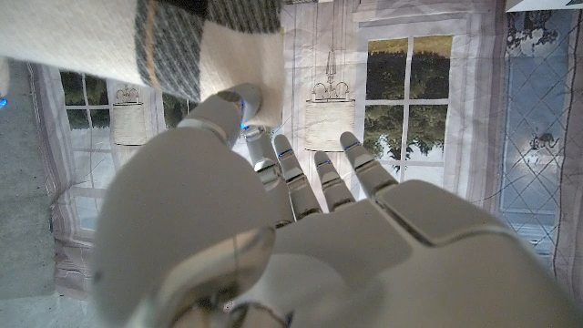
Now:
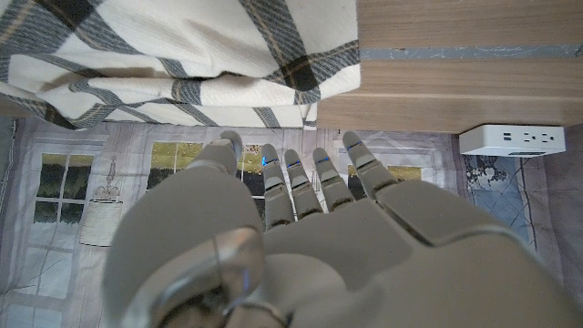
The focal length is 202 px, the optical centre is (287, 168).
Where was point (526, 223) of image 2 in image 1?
[565, 90]
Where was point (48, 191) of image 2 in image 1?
[74, 99]
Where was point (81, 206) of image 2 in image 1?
[107, 111]
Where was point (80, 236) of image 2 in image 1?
[114, 138]
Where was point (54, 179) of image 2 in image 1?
[75, 87]
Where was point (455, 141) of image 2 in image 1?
[501, 1]
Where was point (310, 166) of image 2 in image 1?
[326, 46]
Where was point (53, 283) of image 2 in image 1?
[103, 178]
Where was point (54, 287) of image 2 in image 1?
[105, 181]
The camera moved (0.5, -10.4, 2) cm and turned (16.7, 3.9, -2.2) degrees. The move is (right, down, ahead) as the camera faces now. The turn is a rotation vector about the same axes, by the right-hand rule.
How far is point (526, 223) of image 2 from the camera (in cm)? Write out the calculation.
In image 1: (565, 90)
Lens distortion: small, but non-square pixels can throw off triangulation
Estimated depth ≈ 43.8 cm
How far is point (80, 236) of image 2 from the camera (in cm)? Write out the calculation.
In image 1: (114, 138)
Lens distortion: small, but non-square pixels can throw off triangulation
Estimated depth ≈ 55.8 cm
